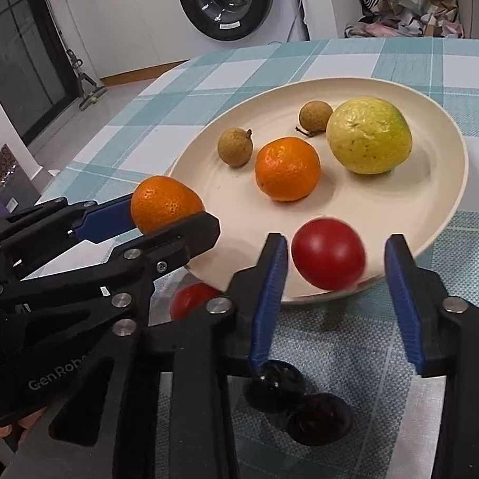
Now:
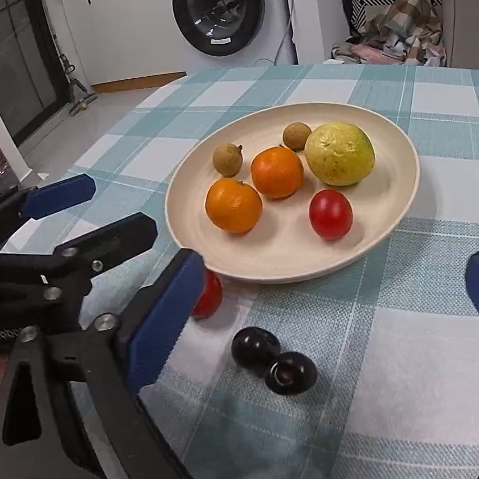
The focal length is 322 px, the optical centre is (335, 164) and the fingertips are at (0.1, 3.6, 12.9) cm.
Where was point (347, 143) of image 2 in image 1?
[379, 122]
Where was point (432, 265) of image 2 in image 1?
out of view
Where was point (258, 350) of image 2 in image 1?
[277, 390]
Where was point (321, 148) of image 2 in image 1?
[347, 129]
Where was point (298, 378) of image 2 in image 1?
[327, 425]
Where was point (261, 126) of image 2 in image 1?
[275, 106]
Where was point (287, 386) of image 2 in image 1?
[315, 435]
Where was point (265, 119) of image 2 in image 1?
[279, 98]
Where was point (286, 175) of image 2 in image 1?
[298, 171]
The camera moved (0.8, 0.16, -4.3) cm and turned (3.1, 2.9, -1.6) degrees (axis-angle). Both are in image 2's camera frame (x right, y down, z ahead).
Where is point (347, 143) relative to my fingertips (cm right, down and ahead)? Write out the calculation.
Match in image 1: (379, 122)
Lens distortion: small
Without the rotation = (379, 122) rotated by (-3.1, -2.9, 1.6) degrees = (363, 141)
Disparity in x = 363 - 347 = 16 px
Pixels from centre = 363 - 335 = 28 px
Depth = (focal length * move right - pixels from centre * move ahead) / disparity = (322 * 0.8 - 28 * (-4.3)) / 16 = (257.6 - (-120.4)) / 16 = 378 / 16 = 23.6 cm
Right of the camera = (x - centre x) * depth / focal length = (347 - 335) * 23.6 / 322 = 0.9 cm
Down from the camera = (y - centre y) * depth / focal length = (143 - 164) * 23.6 / 322 = -1.5 cm
From the fingertips = (right, down, depth) - fingertips = (0.9, -1.5, 23.6) - (0.1, 3.6, 12.9) = (0.8, -5.1, 10.7) cm
Between the fingers? no
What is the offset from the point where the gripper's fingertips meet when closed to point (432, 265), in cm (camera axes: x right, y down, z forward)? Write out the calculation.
Match in image 1: out of view, so can't triangulate
Depth: about 19.2 cm
Right of the camera: about 6.2 cm
Down from the camera: about 6.5 cm
From the fingertips = (right, down, depth) - fingertips = (6.2, 6.5, 19.2) - (0.1, 3.6, 12.9) = (6.1, 2.9, 6.3) cm
Between the fingers? no
